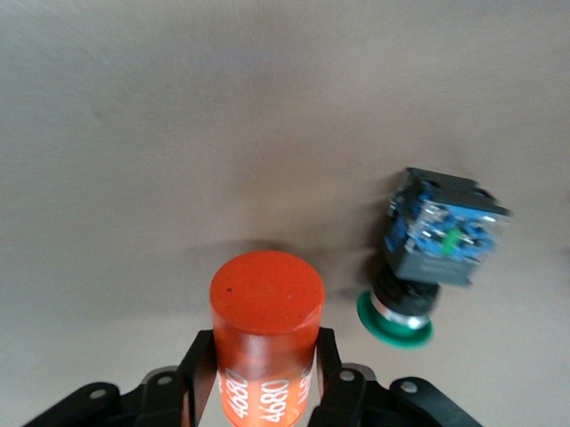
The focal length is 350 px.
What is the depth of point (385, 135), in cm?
13.8
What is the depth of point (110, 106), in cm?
13.0
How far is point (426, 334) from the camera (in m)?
0.162
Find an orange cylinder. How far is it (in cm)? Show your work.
Location: (265, 293)
Opposite edges: (215, 338), (315, 338)
Size in pixels = 315 - 215 = 100 px
Actual size ≈ 3.9 cm
Distance from the camera = focal length × actual size / size in pixels = 350 × 3.9 / 100 = 13.7 cm
